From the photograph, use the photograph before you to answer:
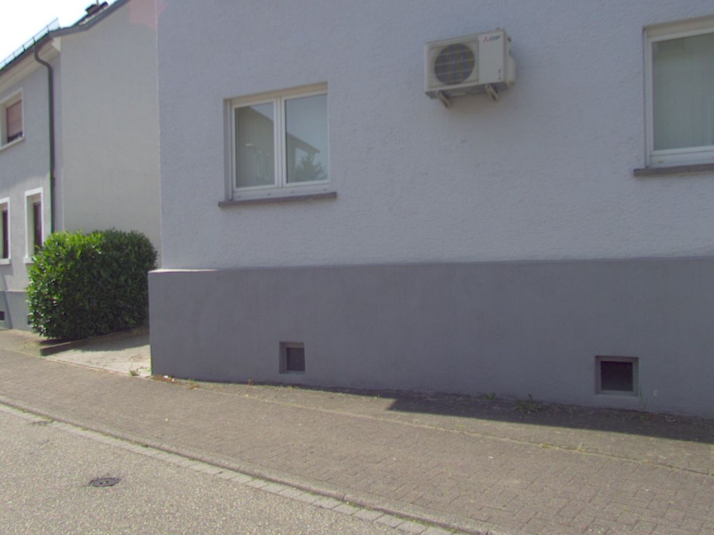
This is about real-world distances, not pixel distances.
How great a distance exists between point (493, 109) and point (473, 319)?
6.99 feet

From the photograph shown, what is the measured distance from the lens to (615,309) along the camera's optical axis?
21.2 feet

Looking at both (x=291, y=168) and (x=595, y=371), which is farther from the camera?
(x=291, y=168)

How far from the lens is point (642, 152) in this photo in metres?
6.42

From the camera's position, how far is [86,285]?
11.6 meters

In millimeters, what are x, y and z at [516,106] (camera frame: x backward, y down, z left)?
(-6884, -1601, -1602)

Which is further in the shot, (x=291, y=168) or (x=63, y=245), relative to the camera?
(x=63, y=245)

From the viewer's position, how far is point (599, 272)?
6474 millimetres

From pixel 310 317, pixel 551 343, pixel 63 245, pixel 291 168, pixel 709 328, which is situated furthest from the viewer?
pixel 63 245

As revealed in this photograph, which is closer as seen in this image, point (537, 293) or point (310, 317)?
point (537, 293)

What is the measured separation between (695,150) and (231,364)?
5.45m

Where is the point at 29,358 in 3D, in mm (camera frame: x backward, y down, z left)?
(-10534, 1504, 5576)

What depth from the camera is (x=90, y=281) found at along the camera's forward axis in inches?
465

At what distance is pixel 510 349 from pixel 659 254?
160 centimetres

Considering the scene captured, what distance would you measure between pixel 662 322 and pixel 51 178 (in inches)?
461

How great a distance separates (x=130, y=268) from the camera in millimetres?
12868

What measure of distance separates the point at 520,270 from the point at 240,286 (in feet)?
10.9

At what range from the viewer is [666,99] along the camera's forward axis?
265 inches

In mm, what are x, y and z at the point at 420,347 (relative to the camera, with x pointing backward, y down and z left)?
(-7113, 839, -666)

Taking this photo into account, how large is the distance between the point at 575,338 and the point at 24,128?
13089 mm

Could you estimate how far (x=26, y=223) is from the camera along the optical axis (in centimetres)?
1438

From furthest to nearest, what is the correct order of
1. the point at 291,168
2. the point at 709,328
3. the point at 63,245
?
1. the point at 63,245
2. the point at 291,168
3. the point at 709,328

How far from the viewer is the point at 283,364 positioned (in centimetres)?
786
